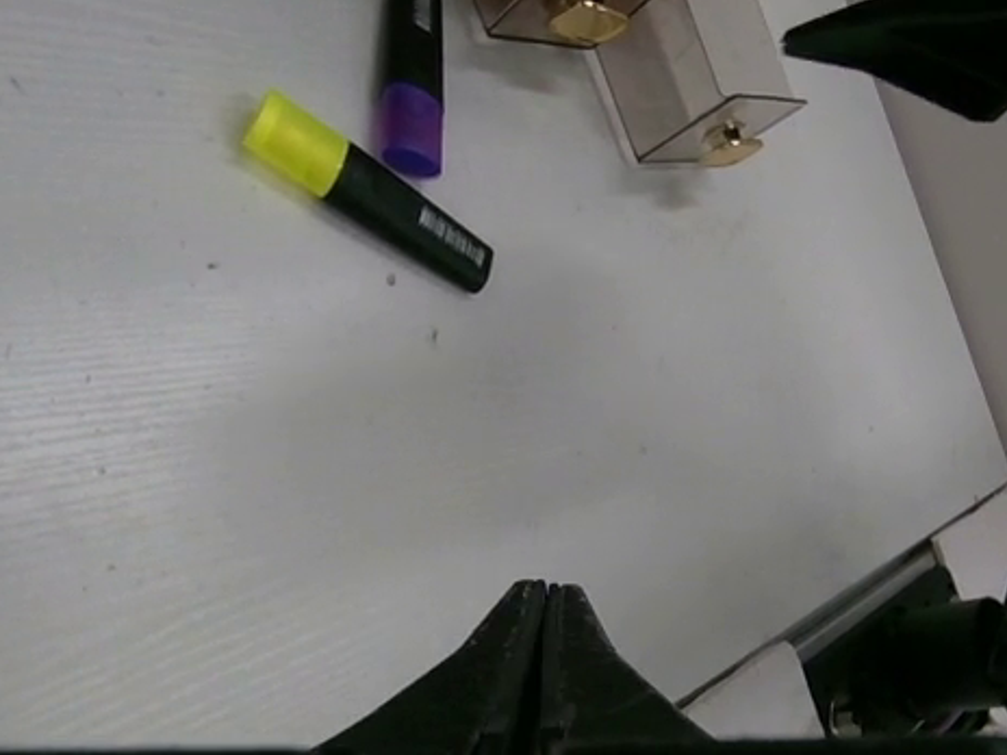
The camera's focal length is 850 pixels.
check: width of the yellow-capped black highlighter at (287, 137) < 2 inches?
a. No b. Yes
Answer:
b. Yes
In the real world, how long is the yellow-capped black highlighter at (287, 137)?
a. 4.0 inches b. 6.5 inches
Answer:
a. 4.0 inches
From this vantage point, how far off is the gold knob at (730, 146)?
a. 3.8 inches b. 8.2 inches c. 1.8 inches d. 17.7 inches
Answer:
d. 17.7 inches
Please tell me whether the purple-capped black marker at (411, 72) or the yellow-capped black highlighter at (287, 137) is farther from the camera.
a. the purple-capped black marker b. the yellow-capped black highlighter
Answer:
a. the purple-capped black marker
